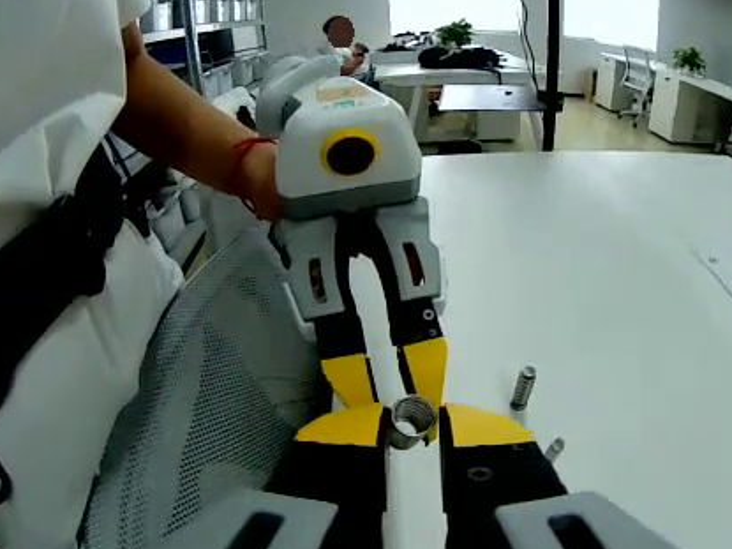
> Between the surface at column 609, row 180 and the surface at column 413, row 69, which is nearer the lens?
The surface at column 609, row 180
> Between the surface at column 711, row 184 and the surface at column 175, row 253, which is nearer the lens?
The surface at column 711, row 184
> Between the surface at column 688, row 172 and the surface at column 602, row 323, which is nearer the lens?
The surface at column 602, row 323
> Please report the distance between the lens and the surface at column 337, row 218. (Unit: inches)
Approximately 7.6 in
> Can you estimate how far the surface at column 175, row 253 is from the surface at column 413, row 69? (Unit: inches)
Approximately 70.1 in
